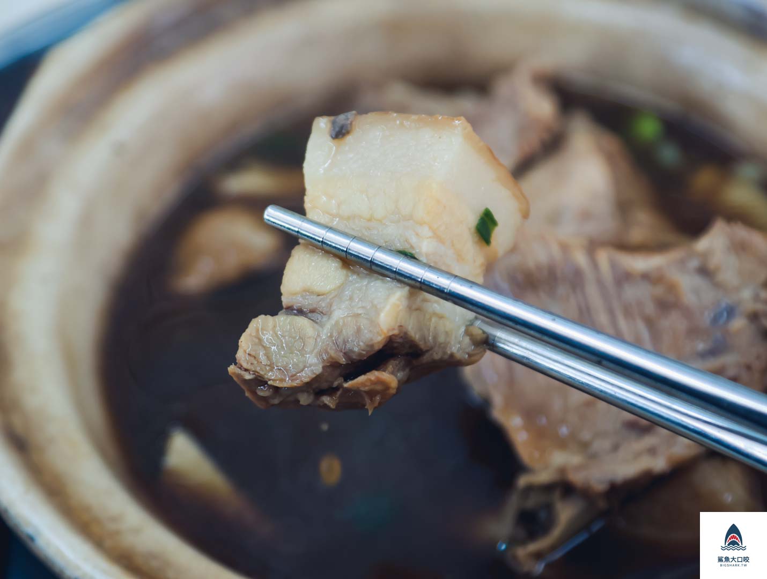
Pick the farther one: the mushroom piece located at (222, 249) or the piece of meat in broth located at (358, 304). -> mushroom piece
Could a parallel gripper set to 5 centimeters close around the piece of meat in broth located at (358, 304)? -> Yes.
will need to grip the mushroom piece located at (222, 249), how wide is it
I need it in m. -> 0.020
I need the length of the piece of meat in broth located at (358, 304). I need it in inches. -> 2.3
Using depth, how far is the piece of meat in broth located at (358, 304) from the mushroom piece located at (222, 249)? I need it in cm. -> 9.5
